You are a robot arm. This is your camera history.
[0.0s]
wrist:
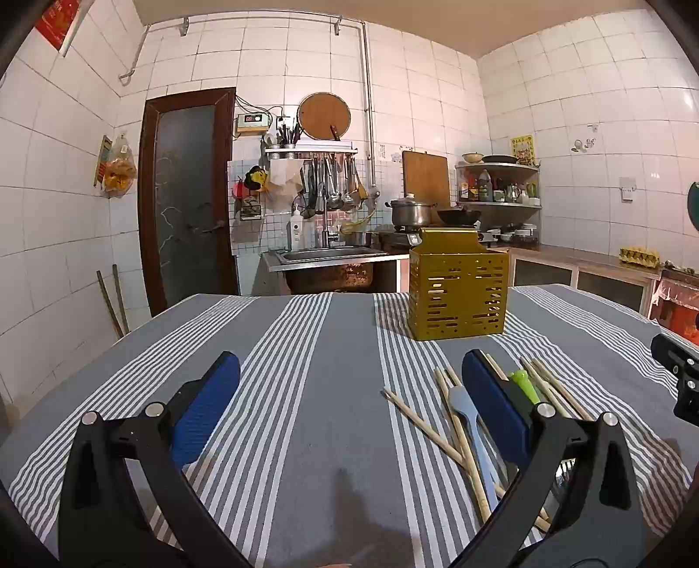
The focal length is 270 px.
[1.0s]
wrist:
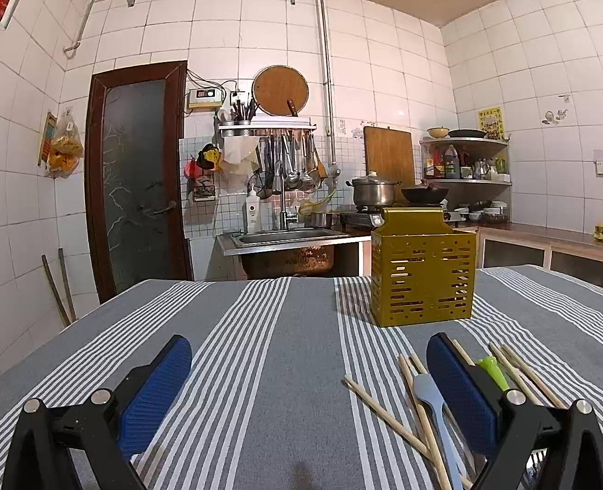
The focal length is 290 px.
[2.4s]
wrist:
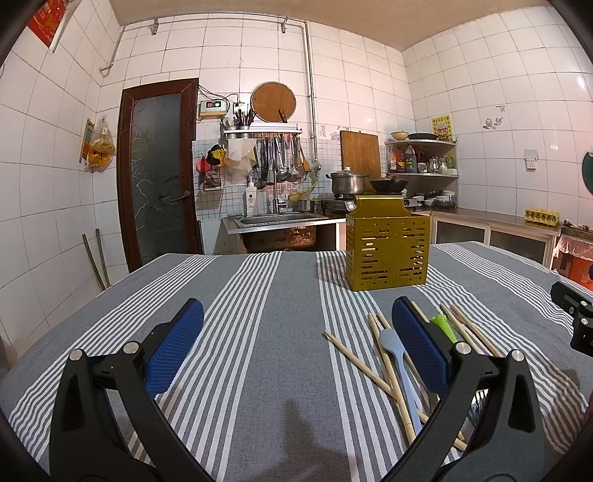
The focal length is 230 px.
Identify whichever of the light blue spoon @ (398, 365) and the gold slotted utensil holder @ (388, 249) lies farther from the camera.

the gold slotted utensil holder

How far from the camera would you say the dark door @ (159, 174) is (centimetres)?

approximately 141.3 centimetres

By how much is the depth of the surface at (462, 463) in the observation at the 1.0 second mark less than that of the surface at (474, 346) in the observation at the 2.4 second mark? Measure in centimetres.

5.0 centimetres

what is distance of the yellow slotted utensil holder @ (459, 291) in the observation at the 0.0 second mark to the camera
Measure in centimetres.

approximately 36.9 centimetres

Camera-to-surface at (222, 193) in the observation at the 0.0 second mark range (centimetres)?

approximately 145.9 centimetres

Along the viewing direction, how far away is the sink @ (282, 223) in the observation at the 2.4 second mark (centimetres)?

approximately 119.4 centimetres

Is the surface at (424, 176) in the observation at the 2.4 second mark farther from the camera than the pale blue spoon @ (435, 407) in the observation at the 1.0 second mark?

yes

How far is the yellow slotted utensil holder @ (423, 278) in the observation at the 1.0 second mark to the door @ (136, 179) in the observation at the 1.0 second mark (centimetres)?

approximately 162.8 centimetres

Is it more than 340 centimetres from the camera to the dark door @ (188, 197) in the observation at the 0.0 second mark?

no

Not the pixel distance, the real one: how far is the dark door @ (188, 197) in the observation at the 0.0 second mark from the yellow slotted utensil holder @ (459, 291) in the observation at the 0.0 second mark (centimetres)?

approximately 162.7 centimetres

